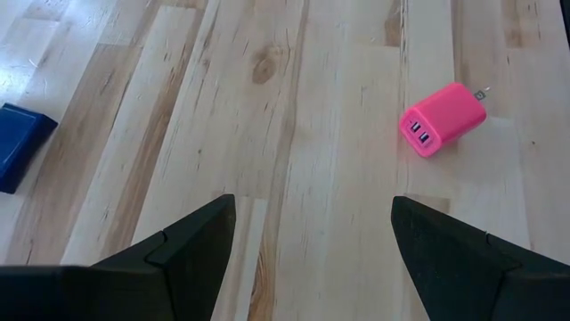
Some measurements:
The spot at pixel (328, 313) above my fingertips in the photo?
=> No
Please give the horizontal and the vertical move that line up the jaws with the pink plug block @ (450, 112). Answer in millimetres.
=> Right: 95 millimetres; up: 22 millimetres
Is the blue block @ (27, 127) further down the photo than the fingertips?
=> No
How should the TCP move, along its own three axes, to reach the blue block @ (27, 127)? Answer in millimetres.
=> Left: 202 millimetres; up: 8 millimetres; forward: 109 millimetres
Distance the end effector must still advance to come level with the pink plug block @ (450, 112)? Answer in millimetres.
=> 89 millimetres
